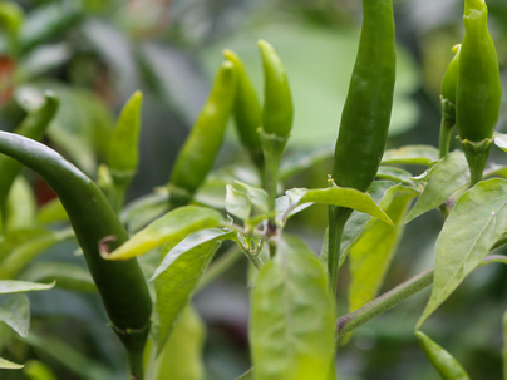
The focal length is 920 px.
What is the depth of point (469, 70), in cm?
20.1
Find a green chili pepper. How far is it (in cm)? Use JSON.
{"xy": [364, 102], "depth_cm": 20.4}
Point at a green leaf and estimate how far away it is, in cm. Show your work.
Position in the image: (471, 236)
Edges: (417, 326), (505, 181)
Apparent span = √((505 - 417)² + (326 - 181)²) = 170 px
Real span ≈ 3.5 cm
Distance from the camera = focal length × real span / apparent span = 920 × 3.5 / 170 = 18.9 cm
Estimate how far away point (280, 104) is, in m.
0.21
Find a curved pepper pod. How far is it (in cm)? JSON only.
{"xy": [85, 228], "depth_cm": 20.4}
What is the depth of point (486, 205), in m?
0.19
